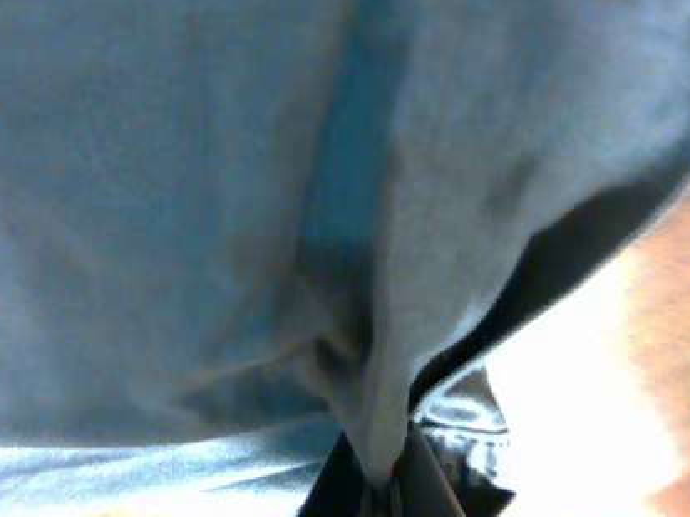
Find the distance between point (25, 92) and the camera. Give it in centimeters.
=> 9
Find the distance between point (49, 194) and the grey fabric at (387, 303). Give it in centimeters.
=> 6
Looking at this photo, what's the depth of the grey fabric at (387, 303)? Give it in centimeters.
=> 10
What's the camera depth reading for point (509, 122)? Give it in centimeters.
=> 9
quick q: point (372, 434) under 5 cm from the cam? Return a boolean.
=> false
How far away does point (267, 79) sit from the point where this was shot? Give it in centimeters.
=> 8
